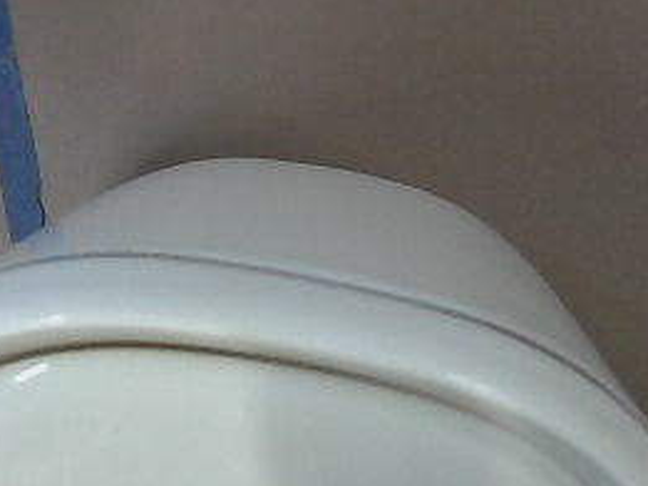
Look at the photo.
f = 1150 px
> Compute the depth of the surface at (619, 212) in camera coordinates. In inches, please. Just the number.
10.4
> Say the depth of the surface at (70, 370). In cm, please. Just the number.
14.4
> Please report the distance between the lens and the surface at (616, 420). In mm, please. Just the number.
145
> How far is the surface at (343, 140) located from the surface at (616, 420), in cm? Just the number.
13.3
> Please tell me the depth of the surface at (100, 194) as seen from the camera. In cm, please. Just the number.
26.7
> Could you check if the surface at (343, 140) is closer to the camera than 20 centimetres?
no
